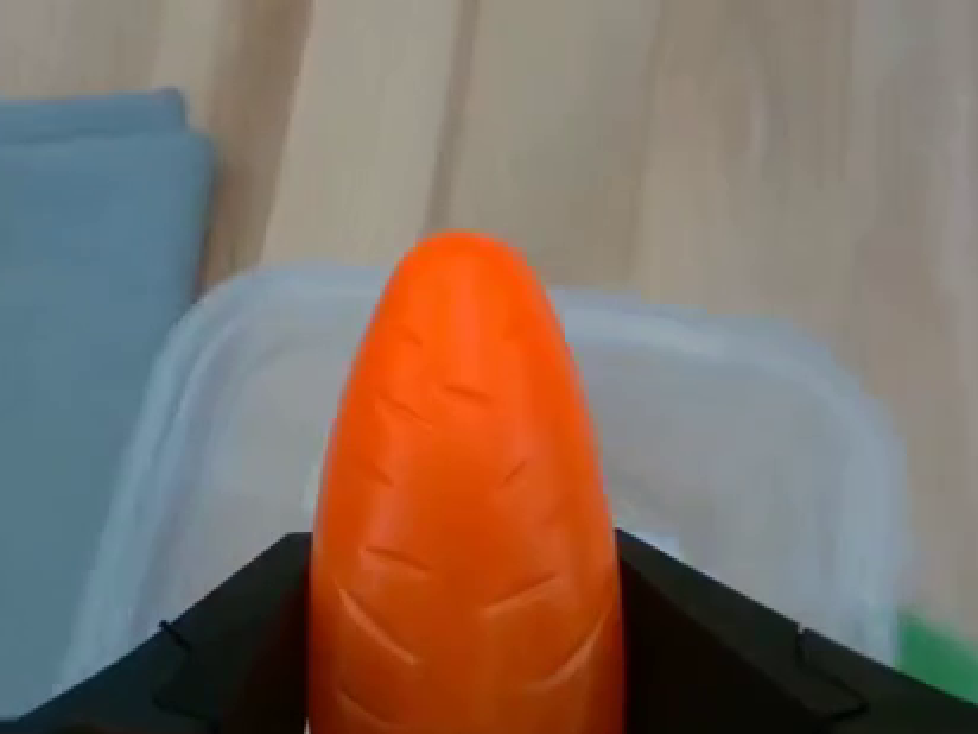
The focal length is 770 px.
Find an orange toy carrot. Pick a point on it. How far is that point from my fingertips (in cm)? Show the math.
Where the fingertips would meet: at (453, 560), depth ≈ 10.9 cm
Orange toy carrot: at (466, 614), depth ≈ 6.9 cm
Forward = object depth - fingertip depth = 6.9 - 10.9 = -4.0 cm
Right of the fingertips ≈ -0.3 cm
Down from the fingertips ≈ -0.2 cm
Distance = sqrt(forward^2 + right^2 + down^2) = sqrt((-4.0)^2 + (-0.3)^2 + (-0.2)^2) = 4.0 cm
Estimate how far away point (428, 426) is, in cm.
7.5
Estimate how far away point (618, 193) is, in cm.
18.0
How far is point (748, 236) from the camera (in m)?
0.173
